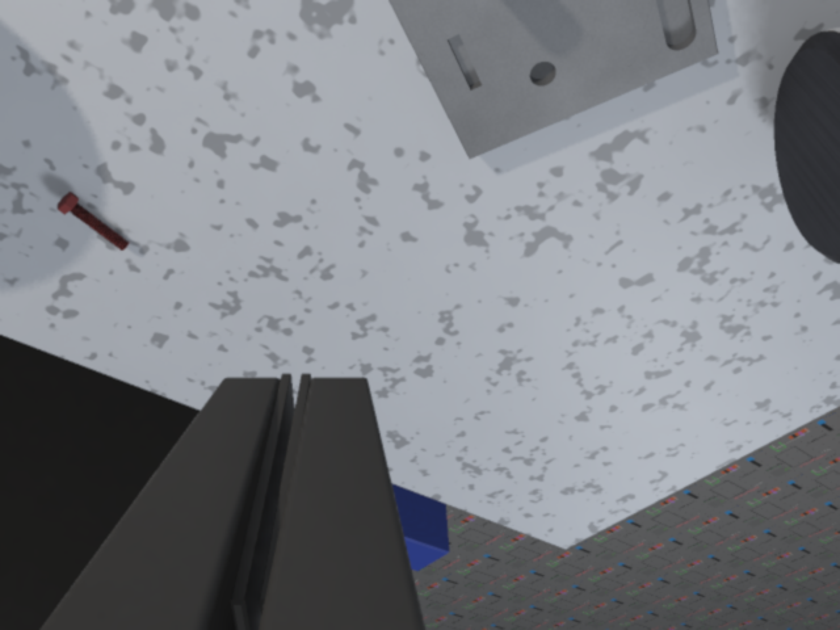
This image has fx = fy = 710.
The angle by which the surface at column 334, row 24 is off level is 0°.
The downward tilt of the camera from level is 44°.
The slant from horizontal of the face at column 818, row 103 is 90°.
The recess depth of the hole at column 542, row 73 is 0.005 metres.
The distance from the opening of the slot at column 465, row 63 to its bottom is 0.004 metres.
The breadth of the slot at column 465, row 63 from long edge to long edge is 0.004 metres.
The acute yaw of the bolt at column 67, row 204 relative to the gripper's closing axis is 54°.
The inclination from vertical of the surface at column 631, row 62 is 90°.
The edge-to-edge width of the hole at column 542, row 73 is 0.009 metres.
